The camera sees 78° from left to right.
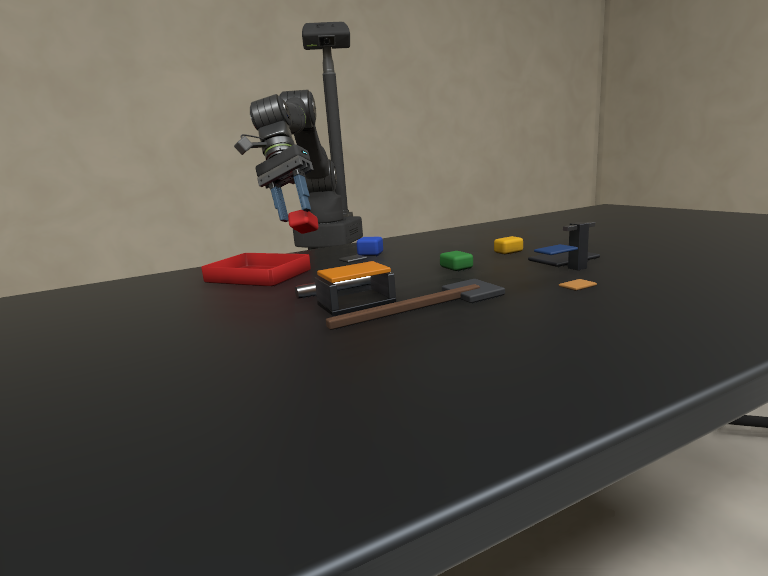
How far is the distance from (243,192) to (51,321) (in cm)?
322.5

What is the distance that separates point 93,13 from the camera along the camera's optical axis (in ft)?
10.383

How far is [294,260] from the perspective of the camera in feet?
3.158

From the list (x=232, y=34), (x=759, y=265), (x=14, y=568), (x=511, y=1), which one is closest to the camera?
(x=14, y=568)

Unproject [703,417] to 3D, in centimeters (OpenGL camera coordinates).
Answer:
(29.1, -11.8, -42.8)

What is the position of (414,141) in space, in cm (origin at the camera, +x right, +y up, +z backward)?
(28.8, 138.5, -444.8)

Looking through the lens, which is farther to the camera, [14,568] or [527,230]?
[527,230]

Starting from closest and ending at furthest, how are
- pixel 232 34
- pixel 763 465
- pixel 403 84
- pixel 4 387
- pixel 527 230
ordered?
pixel 4 387 → pixel 527 230 → pixel 763 465 → pixel 232 34 → pixel 403 84

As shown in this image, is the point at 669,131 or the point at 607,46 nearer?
the point at 669,131

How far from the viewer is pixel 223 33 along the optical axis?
11.609 ft

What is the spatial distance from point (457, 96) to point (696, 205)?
2611mm

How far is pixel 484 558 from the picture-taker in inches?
50.67

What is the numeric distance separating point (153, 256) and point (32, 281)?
2.602 ft

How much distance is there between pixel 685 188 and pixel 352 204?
3364mm

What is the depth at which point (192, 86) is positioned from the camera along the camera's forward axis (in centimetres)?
351.9

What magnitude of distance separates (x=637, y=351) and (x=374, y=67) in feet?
13.575

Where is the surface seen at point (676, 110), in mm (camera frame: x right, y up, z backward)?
(2910, 1766, -4680)

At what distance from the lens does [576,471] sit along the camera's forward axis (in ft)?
1.174

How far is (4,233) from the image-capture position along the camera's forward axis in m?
3.196

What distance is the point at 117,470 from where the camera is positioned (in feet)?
1.233

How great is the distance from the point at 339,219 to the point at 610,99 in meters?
4.806

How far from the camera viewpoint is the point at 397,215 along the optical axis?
453.1cm

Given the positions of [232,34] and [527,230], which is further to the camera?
[232,34]
